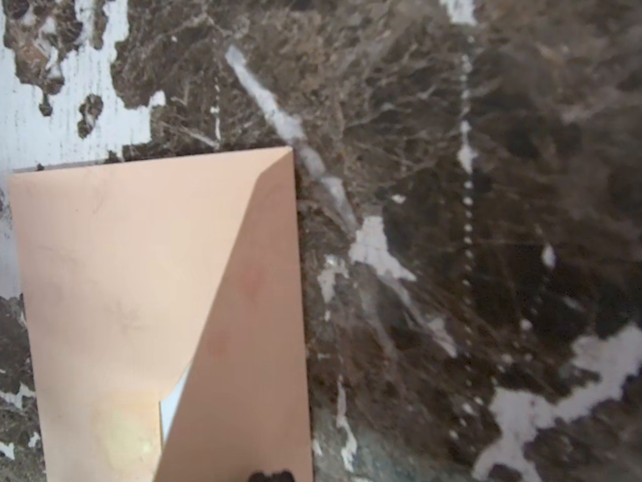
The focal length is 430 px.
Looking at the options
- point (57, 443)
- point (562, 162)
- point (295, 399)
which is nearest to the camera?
point (562, 162)

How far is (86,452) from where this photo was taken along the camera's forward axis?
15.0cm

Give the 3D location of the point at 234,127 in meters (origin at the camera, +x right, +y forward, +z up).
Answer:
(-0.025, 0.116, 0.030)

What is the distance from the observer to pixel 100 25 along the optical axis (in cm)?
12.3

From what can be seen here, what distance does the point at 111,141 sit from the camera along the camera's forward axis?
0.129 m

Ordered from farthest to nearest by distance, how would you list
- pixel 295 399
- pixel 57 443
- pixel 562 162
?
1. pixel 57 443
2. pixel 295 399
3. pixel 562 162

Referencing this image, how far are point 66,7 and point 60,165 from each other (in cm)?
4.9

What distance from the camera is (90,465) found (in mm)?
151

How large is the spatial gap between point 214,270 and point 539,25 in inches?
3.77

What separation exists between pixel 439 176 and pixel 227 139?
0.186 ft

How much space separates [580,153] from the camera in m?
0.095

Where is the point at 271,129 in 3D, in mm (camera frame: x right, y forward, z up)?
(-14, 113, 28)

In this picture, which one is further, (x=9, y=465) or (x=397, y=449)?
(x=9, y=465)

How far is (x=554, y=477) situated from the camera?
0.354 feet

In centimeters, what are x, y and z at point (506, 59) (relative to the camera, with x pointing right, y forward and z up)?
(3.9, 9.6, 3.7)

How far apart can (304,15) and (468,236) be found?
2.53 inches

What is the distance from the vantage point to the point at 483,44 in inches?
3.79

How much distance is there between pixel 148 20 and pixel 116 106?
27 mm

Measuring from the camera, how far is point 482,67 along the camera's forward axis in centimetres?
9.7

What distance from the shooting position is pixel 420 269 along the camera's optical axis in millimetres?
108

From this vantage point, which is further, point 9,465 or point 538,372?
point 9,465

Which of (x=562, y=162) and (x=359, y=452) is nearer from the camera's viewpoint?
(x=562, y=162)

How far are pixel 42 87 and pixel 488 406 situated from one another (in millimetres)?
161
